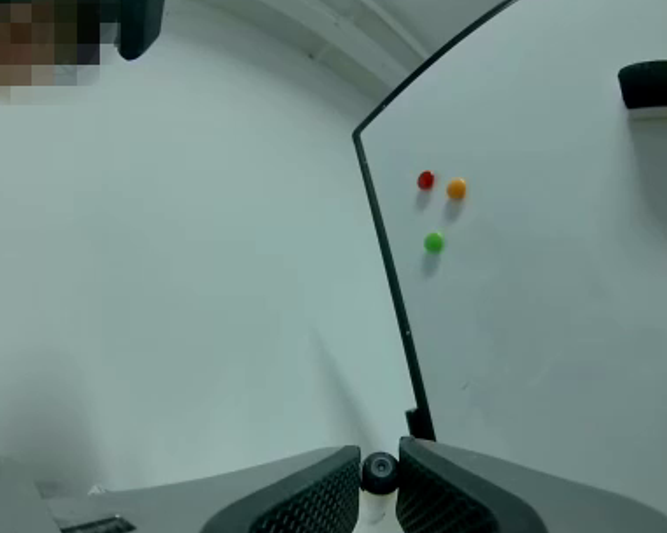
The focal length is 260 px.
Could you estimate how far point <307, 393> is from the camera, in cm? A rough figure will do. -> Approximately 71 cm.
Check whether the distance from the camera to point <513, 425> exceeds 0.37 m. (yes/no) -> No
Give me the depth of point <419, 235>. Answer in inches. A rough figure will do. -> Depth: 15 in.
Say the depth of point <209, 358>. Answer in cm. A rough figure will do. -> Maybe 61 cm.
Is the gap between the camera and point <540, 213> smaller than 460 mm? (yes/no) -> Yes
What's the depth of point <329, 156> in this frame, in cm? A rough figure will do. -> Point <329, 156> sits about 134 cm away.
